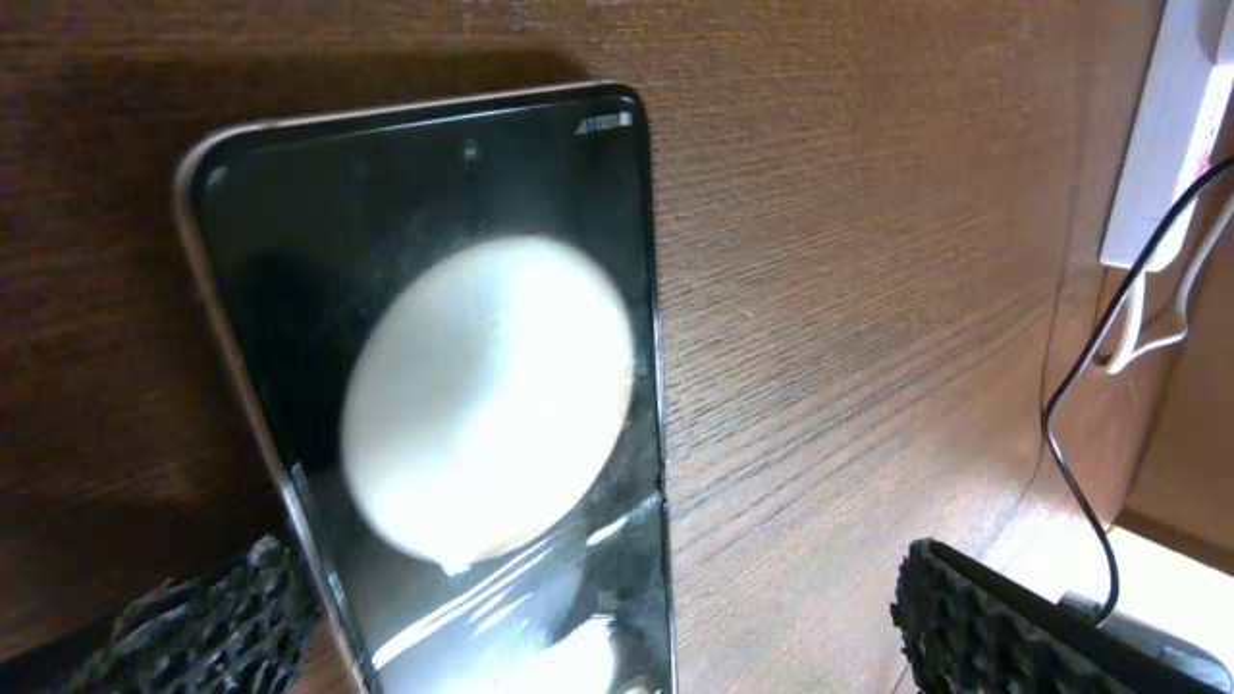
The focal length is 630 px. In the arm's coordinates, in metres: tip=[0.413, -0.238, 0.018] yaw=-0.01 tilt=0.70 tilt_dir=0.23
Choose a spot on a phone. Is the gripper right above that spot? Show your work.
Phone: at (417, 238)
Going straight down, the gripper lands at: (531, 505)
Error right in the picture ≈ -0.017 m
Error up in the picture ≈ 0.049 m
Picture right, in the arm's axes = (cos(yaw), sin(yaw)) = (cos(-0.01), sin(-0.01)) = (1.000, -0.010)
Picture up, in the arm's axes = (-sin(yaw), cos(yaw)) = (0.010, 1.000)
Move = error right × picture right + error up × picture up = -0.017 × (1.000, -0.010) + 0.049 × (0.010, 1.000) = (-0.017, 0.049) m
Goal = tip + move = (0.413, -0.238) + (-0.017, 0.049) = (0.396, -0.189) m
Length of the move = √((-0.017)² + 0.049²) = 0.052 m
Lined up (within 0.02 m)? 0.052 ≥ 0.02, so no
